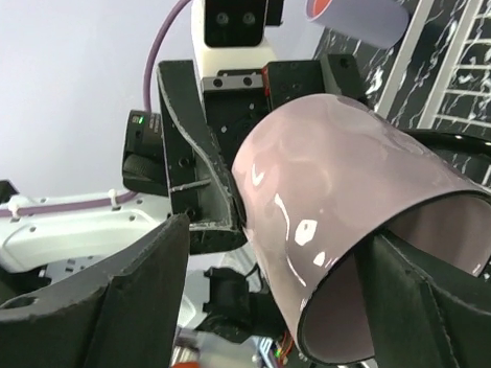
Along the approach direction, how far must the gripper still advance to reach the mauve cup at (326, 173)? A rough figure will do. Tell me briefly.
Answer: Estimated 9 millimetres.
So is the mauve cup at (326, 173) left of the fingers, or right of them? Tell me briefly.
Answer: Pretty sure it's right.
